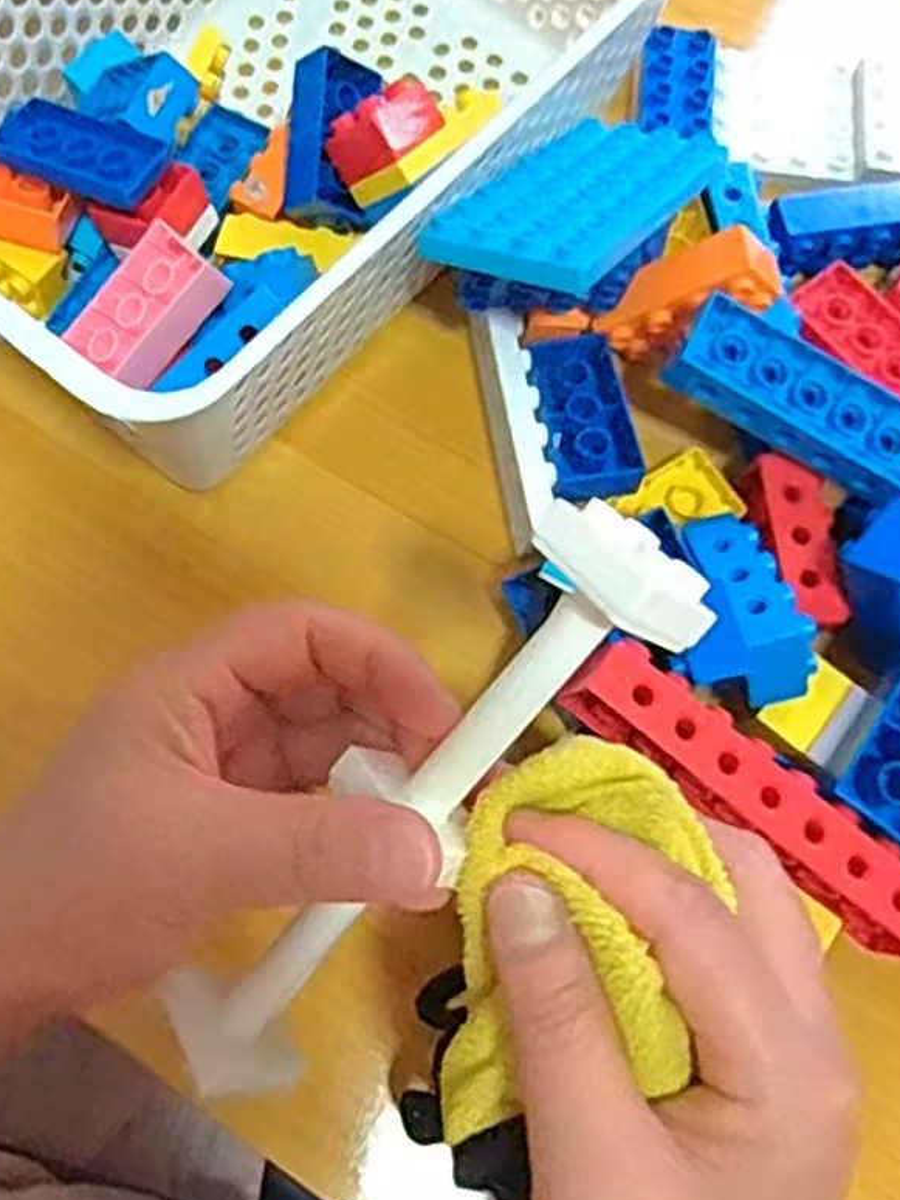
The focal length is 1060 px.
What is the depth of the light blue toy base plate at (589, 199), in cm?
39.6
